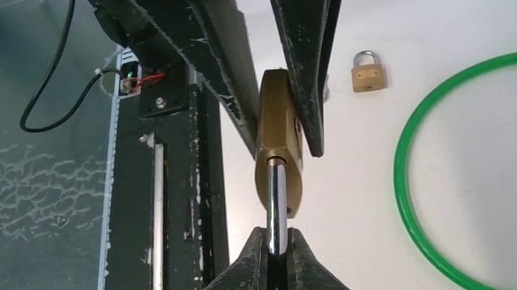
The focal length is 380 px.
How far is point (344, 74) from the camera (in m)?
0.479
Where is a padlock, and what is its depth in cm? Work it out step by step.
Pixel: (369, 78)
Endpoints: (351, 72), (383, 68)
Span in the image = √((383 - 351)² + (72 - 68)²) = 32 px
Physical span ≈ 3.9 cm
Distance = focal length × physical span / span in the image = 380 × 3.9 / 32 = 46.3 cm
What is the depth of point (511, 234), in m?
0.362
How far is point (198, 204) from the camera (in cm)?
44.9
